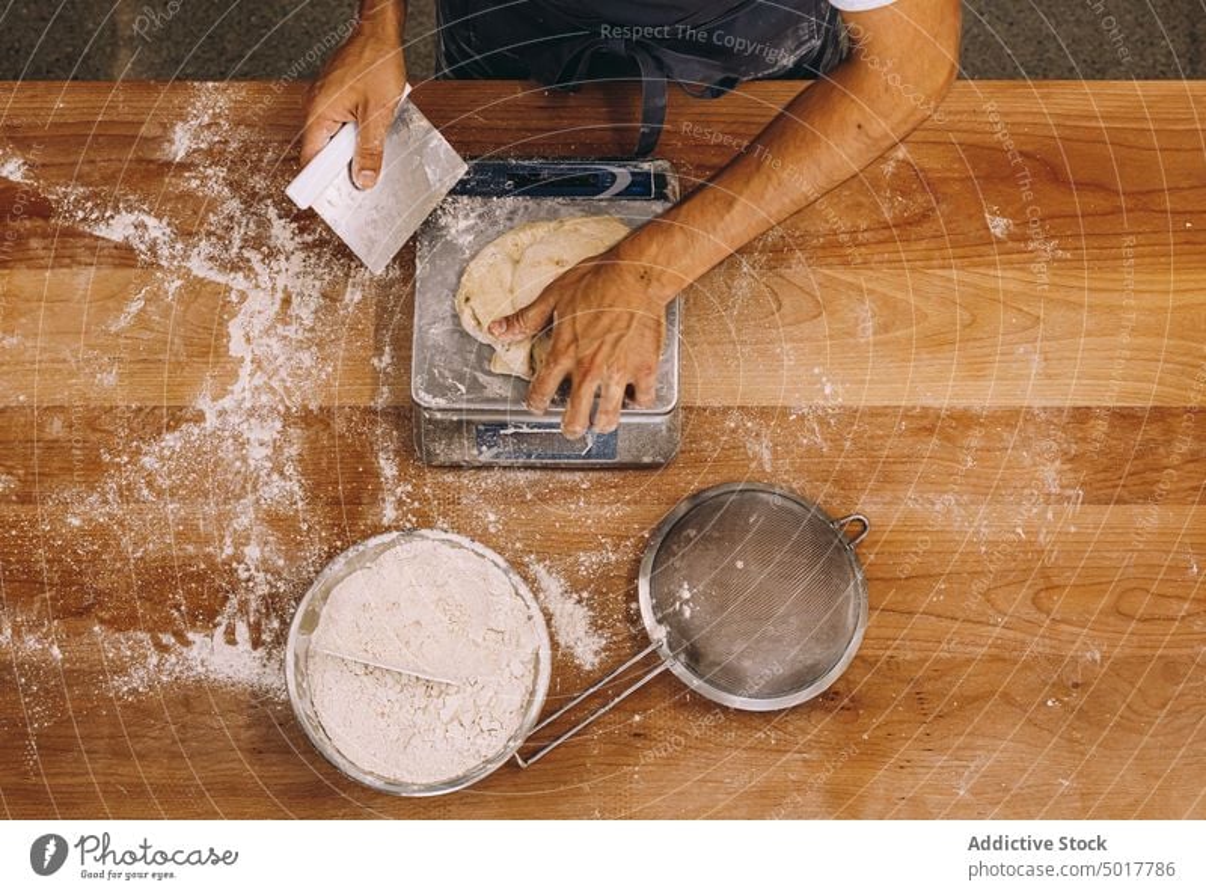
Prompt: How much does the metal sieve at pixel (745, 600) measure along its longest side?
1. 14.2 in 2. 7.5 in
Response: 1. 14.2 in

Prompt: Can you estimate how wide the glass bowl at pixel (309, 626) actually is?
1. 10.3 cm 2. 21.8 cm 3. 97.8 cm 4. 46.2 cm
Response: 2. 21.8 cm

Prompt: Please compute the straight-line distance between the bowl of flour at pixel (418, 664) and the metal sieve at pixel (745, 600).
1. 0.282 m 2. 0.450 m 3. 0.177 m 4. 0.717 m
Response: 1. 0.282 m

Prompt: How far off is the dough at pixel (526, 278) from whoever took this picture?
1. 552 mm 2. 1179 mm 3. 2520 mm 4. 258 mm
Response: 2. 1179 mm

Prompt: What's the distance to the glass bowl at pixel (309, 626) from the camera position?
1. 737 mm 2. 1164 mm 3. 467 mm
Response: 2. 1164 mm

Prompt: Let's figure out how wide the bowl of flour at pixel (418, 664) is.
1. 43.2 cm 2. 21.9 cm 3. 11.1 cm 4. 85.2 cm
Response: 2. 21.9 cm

